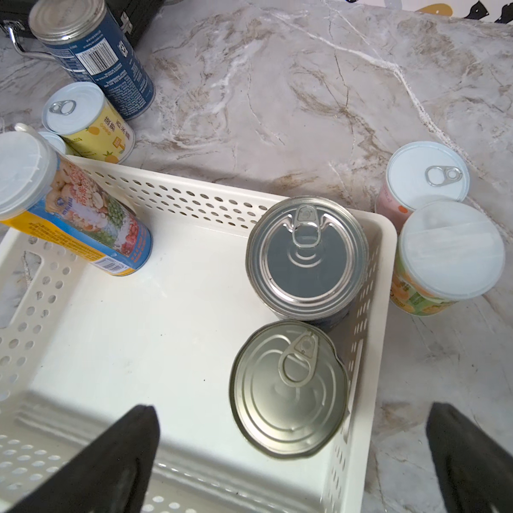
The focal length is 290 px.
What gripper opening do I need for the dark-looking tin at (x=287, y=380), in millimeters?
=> 73 mm
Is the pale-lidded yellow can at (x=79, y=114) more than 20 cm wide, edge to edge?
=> no
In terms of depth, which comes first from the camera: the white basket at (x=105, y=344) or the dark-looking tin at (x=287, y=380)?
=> the dark-looking tin
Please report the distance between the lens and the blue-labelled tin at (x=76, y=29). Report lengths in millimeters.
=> 306 mm
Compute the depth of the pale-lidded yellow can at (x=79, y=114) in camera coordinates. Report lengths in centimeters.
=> 33.3 cm
